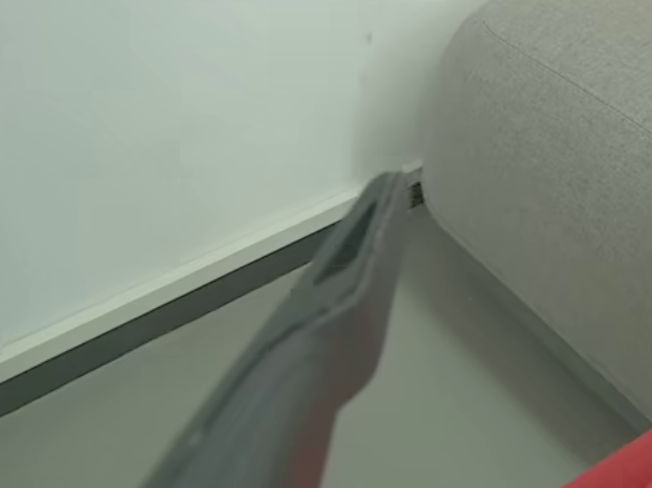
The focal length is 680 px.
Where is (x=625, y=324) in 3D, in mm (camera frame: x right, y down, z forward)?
(219, 65, 486)

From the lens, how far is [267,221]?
724 mm

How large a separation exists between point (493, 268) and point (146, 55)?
0.333 metres

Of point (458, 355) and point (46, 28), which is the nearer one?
point (46, 28)

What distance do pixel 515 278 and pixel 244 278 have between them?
28.7 cm

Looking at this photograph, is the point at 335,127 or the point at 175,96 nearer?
the point at 175,96

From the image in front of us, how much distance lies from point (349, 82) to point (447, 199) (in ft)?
0.504

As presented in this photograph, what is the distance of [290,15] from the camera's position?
1.932 ft

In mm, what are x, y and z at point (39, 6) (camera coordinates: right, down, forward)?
(-184, -157, 487)

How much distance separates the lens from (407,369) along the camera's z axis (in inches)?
26.49

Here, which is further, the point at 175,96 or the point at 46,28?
the point at 175,96

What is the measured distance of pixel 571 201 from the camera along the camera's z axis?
19.19 inches

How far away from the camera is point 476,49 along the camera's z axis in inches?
21.53

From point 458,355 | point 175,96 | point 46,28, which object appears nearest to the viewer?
point 46,28

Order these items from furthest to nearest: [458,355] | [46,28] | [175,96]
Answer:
[458,355] > [175,96] > [46,28]

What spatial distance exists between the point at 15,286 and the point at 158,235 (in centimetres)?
10.8

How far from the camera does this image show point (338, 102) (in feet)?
2.228

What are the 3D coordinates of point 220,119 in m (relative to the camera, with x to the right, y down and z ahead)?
(-0.088, -0.107, 0.617)

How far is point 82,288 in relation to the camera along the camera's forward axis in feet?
2.131

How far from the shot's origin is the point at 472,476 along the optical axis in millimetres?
594

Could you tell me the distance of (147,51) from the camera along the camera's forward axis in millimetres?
545

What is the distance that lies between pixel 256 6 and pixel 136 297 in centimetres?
28.3

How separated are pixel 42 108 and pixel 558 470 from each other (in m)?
0.491
